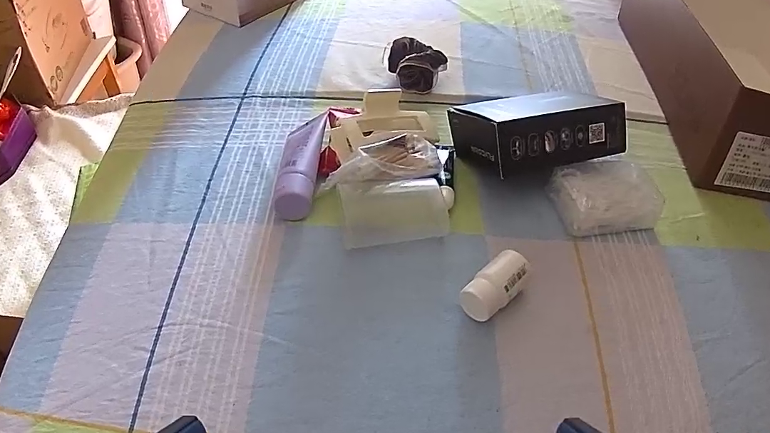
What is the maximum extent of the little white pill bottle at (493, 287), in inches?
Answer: around 2.1 in
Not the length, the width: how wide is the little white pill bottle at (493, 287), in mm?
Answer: About 28 mm, judging by the image.
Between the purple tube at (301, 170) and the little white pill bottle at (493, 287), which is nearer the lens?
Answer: It's the little white pill bottle.
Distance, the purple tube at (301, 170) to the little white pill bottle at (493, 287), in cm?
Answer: Just about 16.5 cm.
